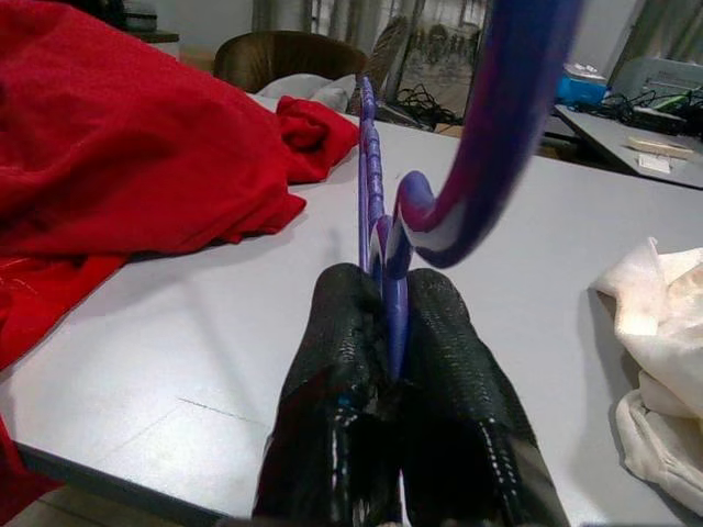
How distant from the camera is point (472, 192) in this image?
0.052 meters

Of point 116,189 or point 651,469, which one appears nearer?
point 651,469

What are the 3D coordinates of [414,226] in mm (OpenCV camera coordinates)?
(9, -4, 60)

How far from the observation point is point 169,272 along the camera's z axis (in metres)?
0.285

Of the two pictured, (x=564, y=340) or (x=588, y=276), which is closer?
(x=564, y=340)

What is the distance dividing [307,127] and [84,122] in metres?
0.250

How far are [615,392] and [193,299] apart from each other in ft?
0.818

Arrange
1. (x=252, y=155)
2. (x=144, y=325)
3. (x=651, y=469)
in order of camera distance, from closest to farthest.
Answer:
(x=651, y=469) → (x=144, y=325) → (x=252, y=155)

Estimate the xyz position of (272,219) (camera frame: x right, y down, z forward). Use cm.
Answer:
(-5.8, -3.1, 34.7)

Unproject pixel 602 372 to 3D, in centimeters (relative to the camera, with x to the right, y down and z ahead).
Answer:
(15.3, 6.8, 27.0)

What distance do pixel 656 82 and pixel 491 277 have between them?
1.331 m

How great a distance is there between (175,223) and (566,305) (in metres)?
0.282

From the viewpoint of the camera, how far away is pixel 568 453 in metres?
0.213

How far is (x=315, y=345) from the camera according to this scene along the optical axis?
67mm

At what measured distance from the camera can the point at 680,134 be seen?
3.950ft

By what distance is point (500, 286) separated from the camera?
0.343 metres

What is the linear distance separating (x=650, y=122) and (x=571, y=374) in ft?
4.066

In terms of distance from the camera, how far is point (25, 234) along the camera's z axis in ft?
0.817

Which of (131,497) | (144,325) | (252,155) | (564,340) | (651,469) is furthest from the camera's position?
(252,155)

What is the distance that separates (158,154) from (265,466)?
0.858 feet

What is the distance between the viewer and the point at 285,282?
0.976ft

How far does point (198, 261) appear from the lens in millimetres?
302

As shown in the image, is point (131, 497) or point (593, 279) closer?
point (131, 497)
